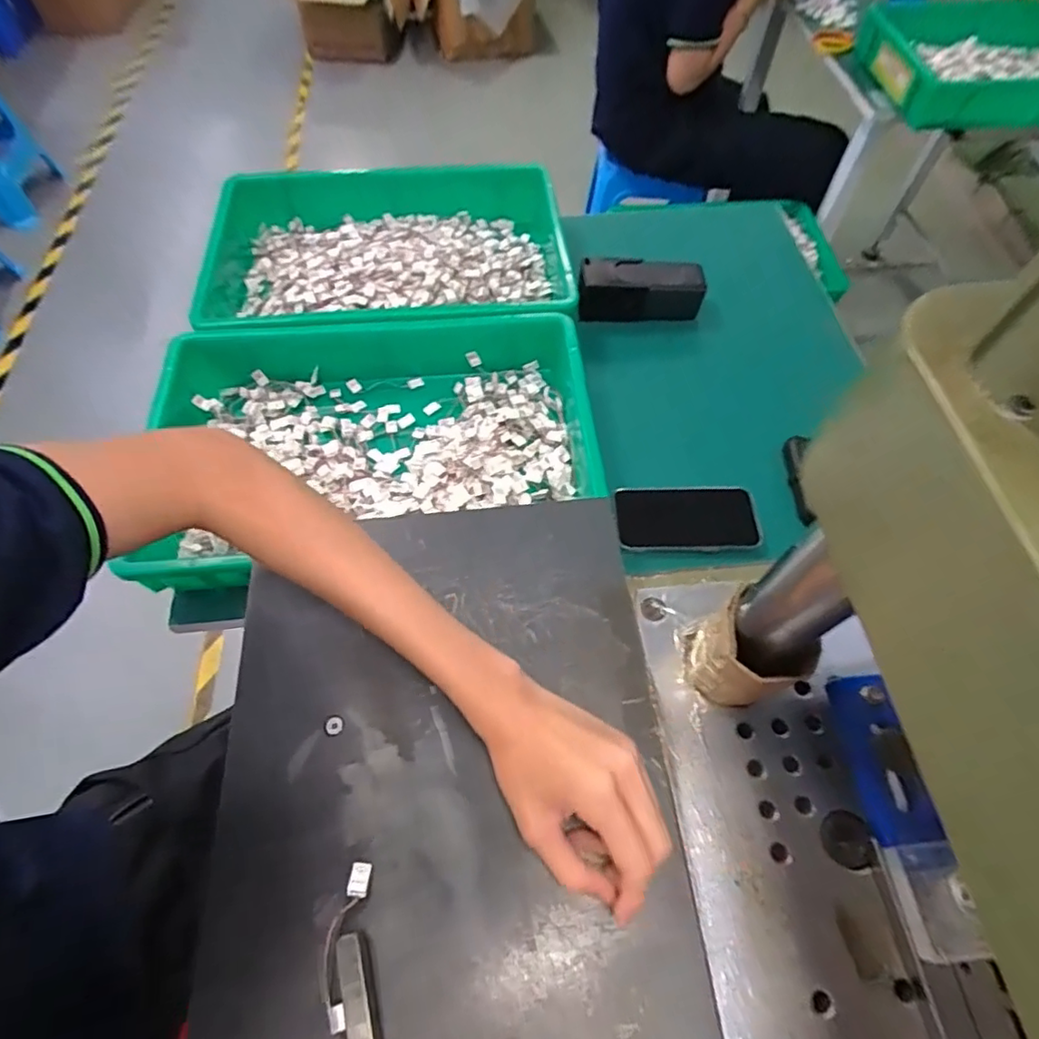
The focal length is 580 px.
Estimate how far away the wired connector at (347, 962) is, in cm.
34.1
